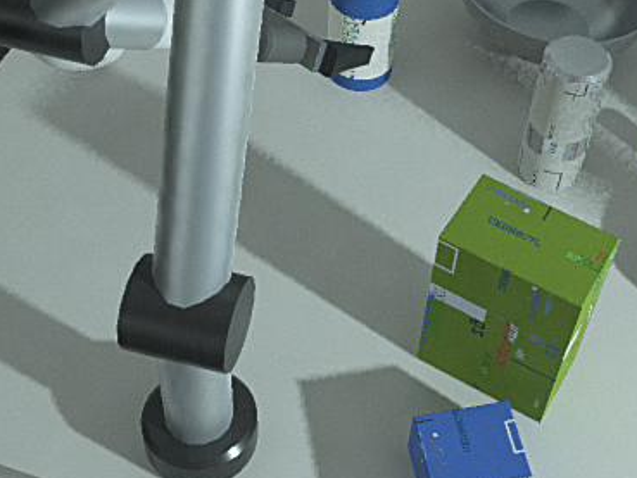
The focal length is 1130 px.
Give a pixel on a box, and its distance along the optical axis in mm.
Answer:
[513,295], 714 mm

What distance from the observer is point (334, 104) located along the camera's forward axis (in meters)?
0.99

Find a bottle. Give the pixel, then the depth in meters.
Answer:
[365,9], 0.920 meters

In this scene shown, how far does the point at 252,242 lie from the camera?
0.89 m

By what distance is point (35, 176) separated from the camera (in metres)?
0.93

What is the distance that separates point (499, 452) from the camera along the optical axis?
74.0 cm

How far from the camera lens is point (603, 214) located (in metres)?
0.92

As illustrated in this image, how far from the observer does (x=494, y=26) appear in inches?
37.82

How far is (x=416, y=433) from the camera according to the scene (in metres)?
0.75

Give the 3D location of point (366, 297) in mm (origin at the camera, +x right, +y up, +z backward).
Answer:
(37, -45, -864)

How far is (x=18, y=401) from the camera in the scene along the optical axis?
807mm

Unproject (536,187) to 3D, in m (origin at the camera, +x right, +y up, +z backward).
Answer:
(0.182, 0.043, -0.935)
